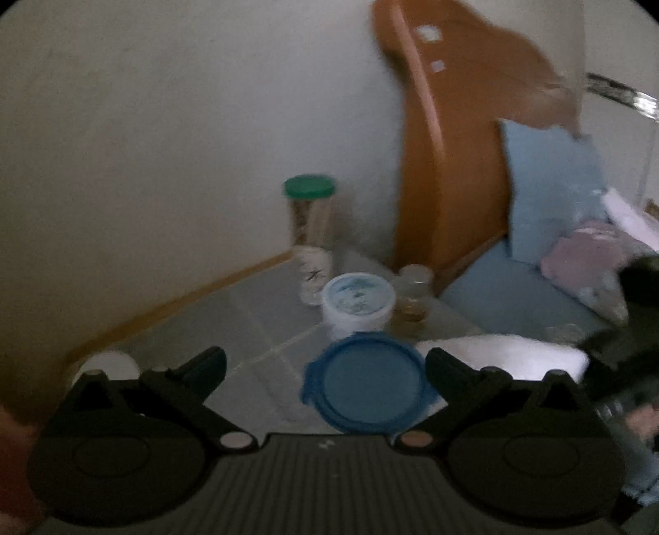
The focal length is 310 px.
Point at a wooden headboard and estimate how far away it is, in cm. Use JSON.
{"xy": [474, 73], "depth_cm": 48.7}
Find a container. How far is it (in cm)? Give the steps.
Position in the image: (358, 301)
Opposite edges: (322, 310), (395, 295)
Size in the image = √((395 − 322)² + (310 − 295)²) = 75 px
Real size ≈ 9.3 cm
Distance from the camera = focal length × real size / size in the image = 310 × 9.3 / 75 = 38.4 cm
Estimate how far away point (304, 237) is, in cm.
38.9
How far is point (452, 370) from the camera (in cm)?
10.4
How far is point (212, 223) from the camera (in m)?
0.448
